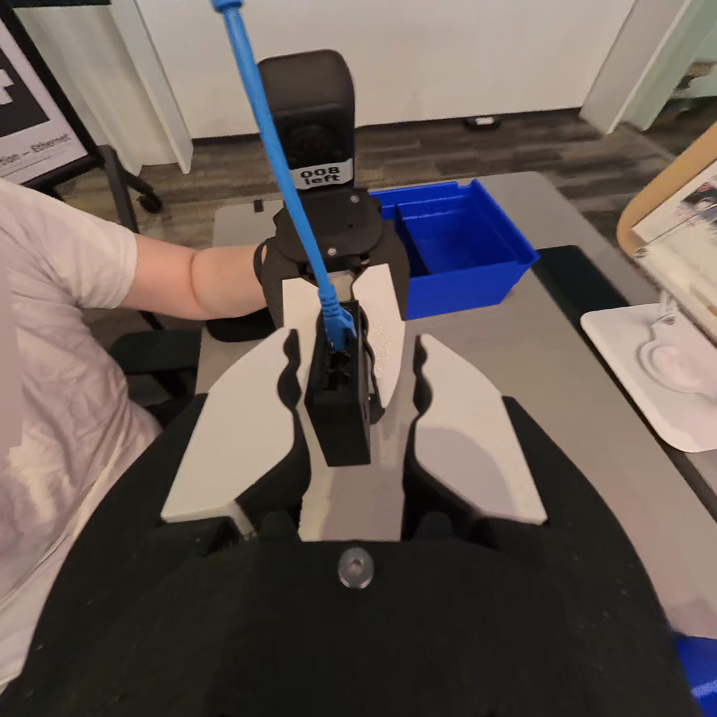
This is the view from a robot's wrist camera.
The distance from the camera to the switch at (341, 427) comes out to 14.1 cm.
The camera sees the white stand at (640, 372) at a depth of 42.6 cm.
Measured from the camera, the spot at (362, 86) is 226.0 cm away.
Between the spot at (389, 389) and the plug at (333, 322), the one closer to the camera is the plug at (333, 322).
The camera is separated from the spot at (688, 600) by 29.4 cm.
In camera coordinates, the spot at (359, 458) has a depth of 16.0 cm.
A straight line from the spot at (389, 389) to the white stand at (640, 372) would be 45.0 cm long.
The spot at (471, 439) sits 7.6 cm from the camera.
